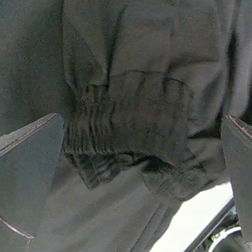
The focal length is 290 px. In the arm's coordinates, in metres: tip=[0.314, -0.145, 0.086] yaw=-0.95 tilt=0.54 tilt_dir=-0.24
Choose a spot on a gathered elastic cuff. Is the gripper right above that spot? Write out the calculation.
Gathered elastic cuff: at (127, 130)
Going straight down, the gripper lands at: (110, 77)
Error right in the image: about 0.002 m
Error up in the image: about -0.030 m
Image right, in the arm's axes = (cos(yaw), sin(yaw)) = (cos(-0.95), sin(-0.95)) = (0.582, -0.813)
Image up, in the arm's axes = (-sin(yaw), cos(yaw)) = (0.813, 0.582)
Move = error right * image right + error up * image up = 0.002 * (0.582, -0.813) + (-0.030) * (0.813, 0.582) = (-0.023, -0.019) m
Target = tip + move = (0.314, -0.145) + (-0.023, -0.019) = (0.291, -0.164) m
Distance to move = sqrt((-0.023)^2 + (-0.019)^2) = 0.030 m
Lined up (within 0.02 m)? 0.030 >= 0.02, so no
